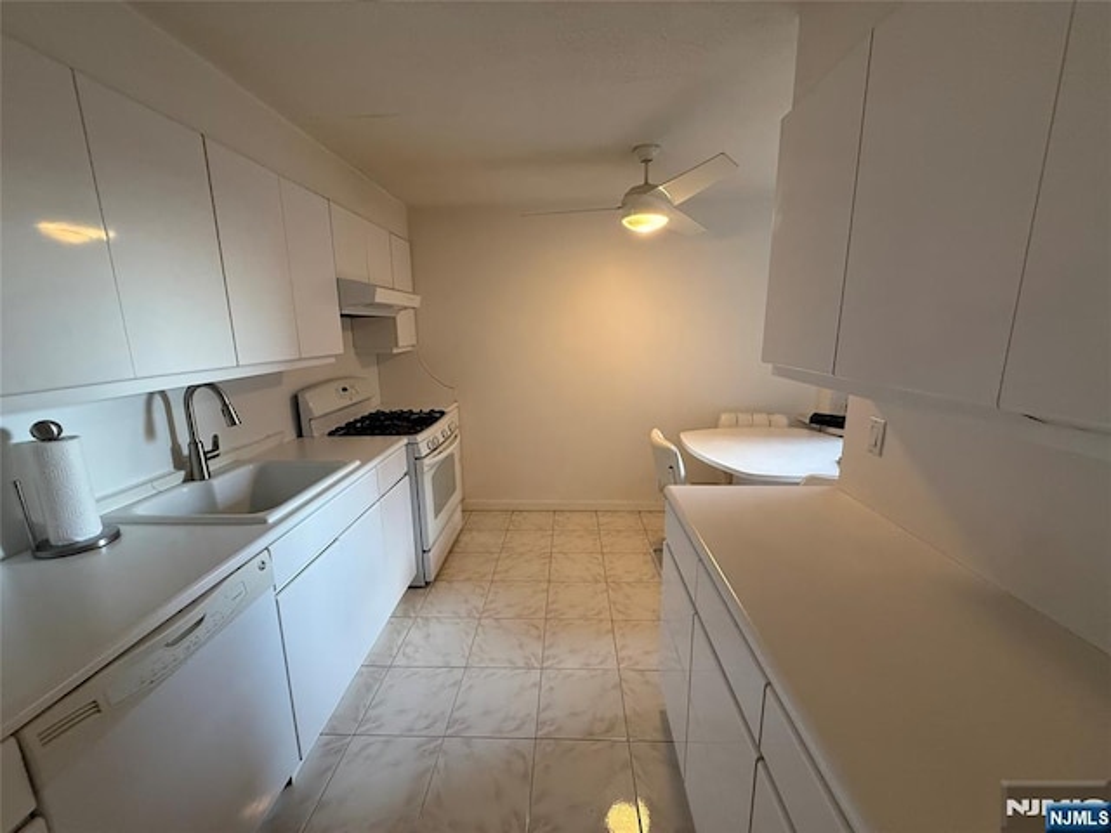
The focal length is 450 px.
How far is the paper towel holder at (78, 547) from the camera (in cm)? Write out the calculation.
Opposite edges: (11, 484), (120, 535)
True size ~ 32.5 cm
Size in the image = sqrt((120 - 11)**2 + (535 - 484)**2) = 120 px
Distance = focal length * true size / size in the image = 450 * 32.5 / 120 = 121.9 cm
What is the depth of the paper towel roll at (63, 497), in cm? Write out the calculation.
Opposite edges: (54, 439), (76, 544)
True size ~ 28.2 cm
Size in the image = sqrt((76 - 54)**2 + (544 - 439)**2) = 107 px
Distance = focal length * true size / size in the image = 450 * 28.2 / 107 = 118.6 cm
